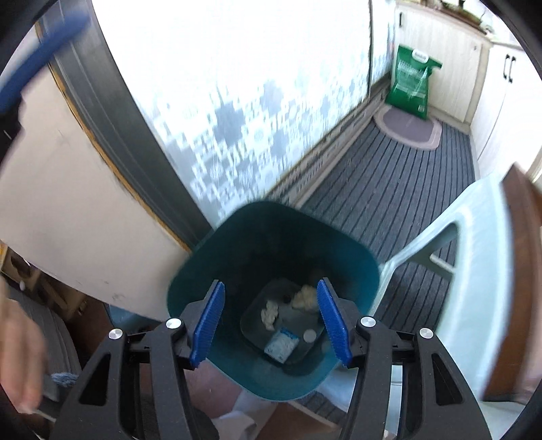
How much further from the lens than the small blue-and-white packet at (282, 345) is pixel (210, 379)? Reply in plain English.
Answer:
Pixel (210, 379) sits 12.1 centimetres further back.
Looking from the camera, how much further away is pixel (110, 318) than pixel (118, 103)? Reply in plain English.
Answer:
About 39.6 centimetres further away.
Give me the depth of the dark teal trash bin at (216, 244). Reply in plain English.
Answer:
I'd say 29.5 centimetres.
